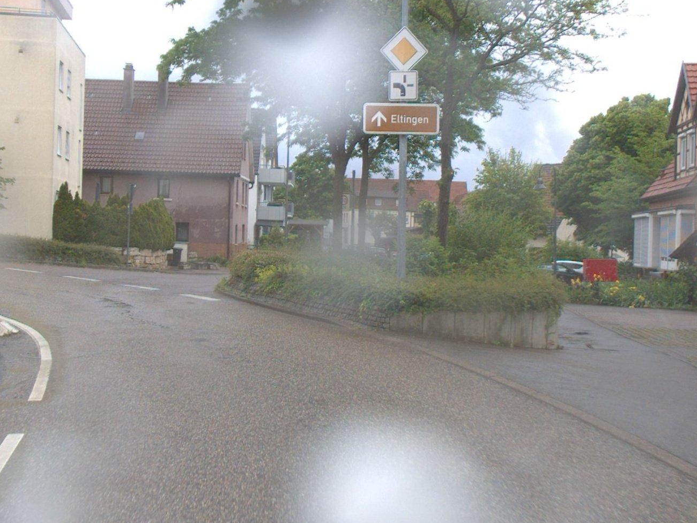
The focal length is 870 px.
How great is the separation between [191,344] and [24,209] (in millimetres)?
27893

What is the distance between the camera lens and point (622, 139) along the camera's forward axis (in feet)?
188

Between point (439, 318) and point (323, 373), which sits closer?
point (323, 373)

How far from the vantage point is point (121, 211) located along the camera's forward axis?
125 feet

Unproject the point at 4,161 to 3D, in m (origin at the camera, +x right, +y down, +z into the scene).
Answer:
(-14.73, -4.05, 36.66)

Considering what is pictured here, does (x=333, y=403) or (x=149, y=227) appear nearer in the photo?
(x=333, y=403)

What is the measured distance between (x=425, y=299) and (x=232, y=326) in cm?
307

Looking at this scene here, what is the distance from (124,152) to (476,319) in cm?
4041

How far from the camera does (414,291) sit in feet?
44.3

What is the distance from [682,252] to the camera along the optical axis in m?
29.0

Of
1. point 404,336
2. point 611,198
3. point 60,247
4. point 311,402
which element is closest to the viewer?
point 311,402

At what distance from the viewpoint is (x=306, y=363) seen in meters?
10.4

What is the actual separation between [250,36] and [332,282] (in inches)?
256

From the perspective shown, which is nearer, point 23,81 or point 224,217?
point 23,81

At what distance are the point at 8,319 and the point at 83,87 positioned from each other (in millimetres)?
32924

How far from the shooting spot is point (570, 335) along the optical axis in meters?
18.5

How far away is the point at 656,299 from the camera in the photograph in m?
30.0

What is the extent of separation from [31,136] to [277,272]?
23.2 metres

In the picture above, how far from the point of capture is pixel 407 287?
44.6ft

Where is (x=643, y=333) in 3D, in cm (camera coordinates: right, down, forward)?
(659, 154, 1954)

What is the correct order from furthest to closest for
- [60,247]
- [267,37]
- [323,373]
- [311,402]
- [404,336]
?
[60,247], [267,37], [404,336], [323,373], [311,402]

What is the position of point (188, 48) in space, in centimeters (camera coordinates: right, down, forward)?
(-420, -535, 2259)

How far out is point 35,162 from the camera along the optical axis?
36.9 metres
